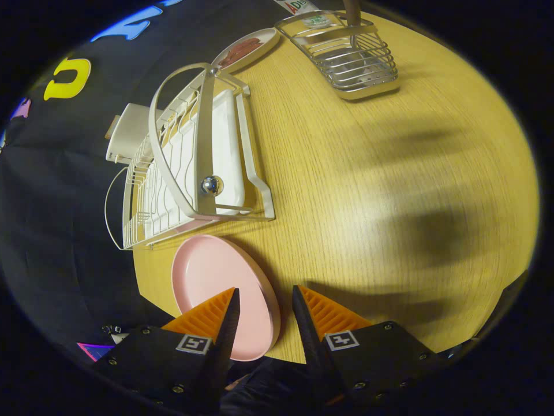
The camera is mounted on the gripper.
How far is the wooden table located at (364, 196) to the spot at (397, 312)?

The distance from the wooden table located at (364, 196) to the spot at (397, 312) is 10.5 cm.

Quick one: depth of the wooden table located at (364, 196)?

The depth of the wooden table located at (364, 196) is 13.3 cm.

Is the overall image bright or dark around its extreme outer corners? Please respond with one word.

Dark

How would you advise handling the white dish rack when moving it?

Keep it level and grip its frame firmly.

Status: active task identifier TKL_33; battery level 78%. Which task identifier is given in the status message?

The active task identifier is TKL_33.

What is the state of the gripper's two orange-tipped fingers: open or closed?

They are open.

